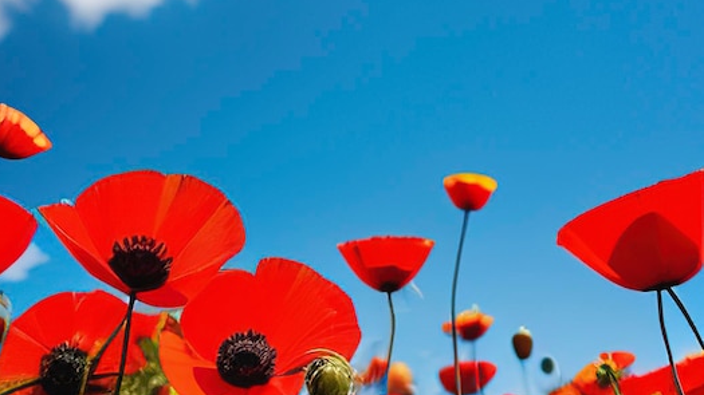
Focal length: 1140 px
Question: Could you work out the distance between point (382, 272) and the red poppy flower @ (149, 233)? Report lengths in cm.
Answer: 18.3cm

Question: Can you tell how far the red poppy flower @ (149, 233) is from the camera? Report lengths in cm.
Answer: 42.0cm

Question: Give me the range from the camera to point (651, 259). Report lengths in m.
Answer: 0.412m

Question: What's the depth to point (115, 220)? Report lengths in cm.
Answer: 41.6cm

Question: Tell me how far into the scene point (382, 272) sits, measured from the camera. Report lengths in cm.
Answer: 57.2cm

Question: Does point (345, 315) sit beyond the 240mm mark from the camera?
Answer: yes

